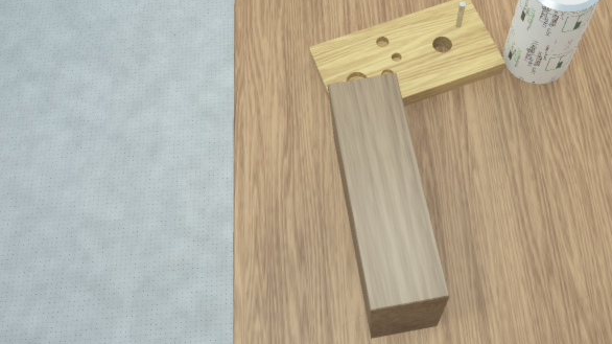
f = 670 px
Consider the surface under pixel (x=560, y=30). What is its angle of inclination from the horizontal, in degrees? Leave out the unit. 90
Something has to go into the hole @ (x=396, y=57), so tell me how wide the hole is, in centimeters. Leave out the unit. 1.0
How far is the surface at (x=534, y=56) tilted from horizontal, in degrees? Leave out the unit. 90
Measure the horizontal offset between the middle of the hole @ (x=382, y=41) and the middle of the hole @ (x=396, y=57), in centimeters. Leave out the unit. 2.3
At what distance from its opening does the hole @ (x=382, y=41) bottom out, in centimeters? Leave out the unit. 0.8
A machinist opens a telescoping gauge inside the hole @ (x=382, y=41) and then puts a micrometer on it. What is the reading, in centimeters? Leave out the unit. 1.3
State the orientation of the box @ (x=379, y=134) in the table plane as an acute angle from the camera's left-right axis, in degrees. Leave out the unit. 82
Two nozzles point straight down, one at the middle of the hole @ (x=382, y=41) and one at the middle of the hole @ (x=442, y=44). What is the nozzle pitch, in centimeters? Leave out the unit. 6.0
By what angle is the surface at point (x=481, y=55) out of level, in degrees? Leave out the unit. 0
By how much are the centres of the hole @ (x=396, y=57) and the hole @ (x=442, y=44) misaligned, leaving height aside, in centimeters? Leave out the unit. 4.8
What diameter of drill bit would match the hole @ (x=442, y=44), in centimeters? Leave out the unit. 2.0
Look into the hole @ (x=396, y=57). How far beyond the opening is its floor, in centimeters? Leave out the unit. 0.8
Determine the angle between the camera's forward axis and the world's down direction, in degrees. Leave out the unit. 25
